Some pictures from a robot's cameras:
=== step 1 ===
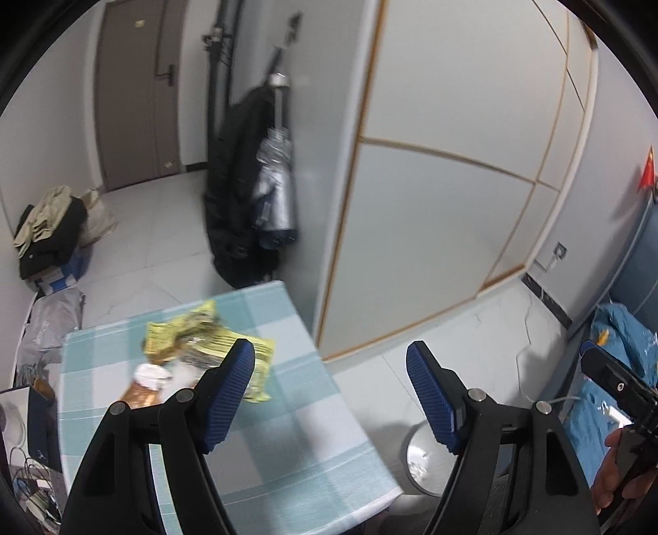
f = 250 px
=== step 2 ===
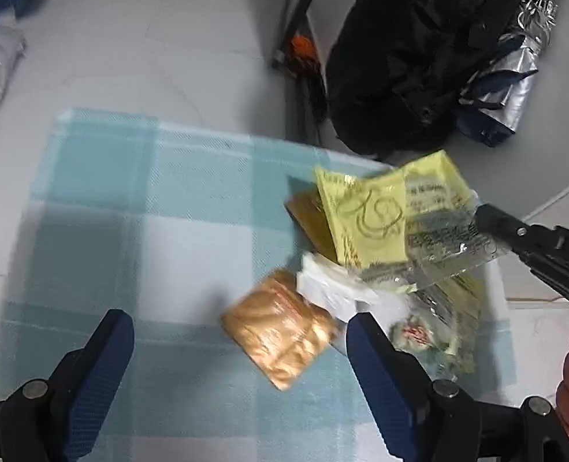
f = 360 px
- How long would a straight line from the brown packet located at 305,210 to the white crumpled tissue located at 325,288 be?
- A string stretched from the brown packet located at 305,210 to the white crumpled tissue located at 325,288 would measure 6.8 centimetres.
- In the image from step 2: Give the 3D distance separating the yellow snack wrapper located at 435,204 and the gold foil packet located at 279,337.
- The vector from the yellow snack wrapper located at 435,204 to the gold foil packet located at 279,337 has a length of 14.1 centimetres.
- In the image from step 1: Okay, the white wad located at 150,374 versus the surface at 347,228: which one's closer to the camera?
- Comparing the white wad located at 150,374 and the surface at 347,228, the smaller distance from the camera belongs to the white wad located at 150,374.
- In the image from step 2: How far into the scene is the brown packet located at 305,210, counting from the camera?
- The distance from the camera to the brown packet located at 305,210 is 26.5 centimetres.
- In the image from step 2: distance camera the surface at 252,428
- Looking through the camera, the surface at 252,428 is about 18.9 centimetres away.
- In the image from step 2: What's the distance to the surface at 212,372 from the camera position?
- The z-distance from the camera to the surface at 212,372 is 19.4 centimetres.
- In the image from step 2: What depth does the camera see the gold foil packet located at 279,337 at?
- The distance between the lens and the gold foil packet located at 279,337 is 21.6 centimetres.
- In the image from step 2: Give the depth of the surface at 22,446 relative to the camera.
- The photo places the surface at 22,446 at a depth of 4.6 centimetres.
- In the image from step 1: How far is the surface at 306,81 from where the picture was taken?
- The z-distance from the camera to the surface at 306,81 is 31.6 centimetres.
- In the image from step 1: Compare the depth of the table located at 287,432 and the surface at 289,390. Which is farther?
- From the camera's viewpoint, the farther of the table located at 287,432 and the surface at 289,390 is the surface at 289,390.
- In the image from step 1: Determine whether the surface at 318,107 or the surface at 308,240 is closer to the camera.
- Comparing the surface at 318,107 with the surface at 308,240, the nearer to the camera is the surface at 318,107.
